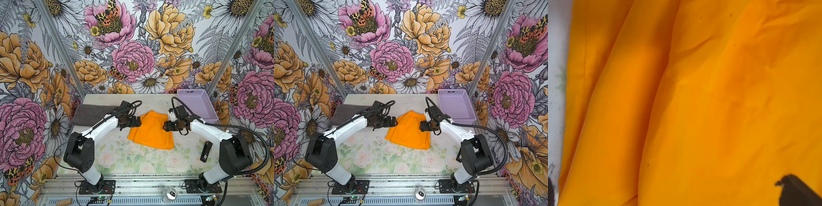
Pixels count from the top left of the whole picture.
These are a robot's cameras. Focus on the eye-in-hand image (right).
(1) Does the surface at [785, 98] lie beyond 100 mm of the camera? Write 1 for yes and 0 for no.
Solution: 1
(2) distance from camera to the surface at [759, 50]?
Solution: 199 mm.
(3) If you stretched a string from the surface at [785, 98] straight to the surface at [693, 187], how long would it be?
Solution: 106 mm.
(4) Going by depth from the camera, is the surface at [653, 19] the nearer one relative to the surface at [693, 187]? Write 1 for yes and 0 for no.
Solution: 1
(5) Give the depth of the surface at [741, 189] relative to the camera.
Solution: 232 mm.
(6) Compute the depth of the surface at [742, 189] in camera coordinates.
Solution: 232 mm.
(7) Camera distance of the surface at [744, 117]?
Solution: 211 mm.
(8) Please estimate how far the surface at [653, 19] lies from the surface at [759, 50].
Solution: 95 mm.
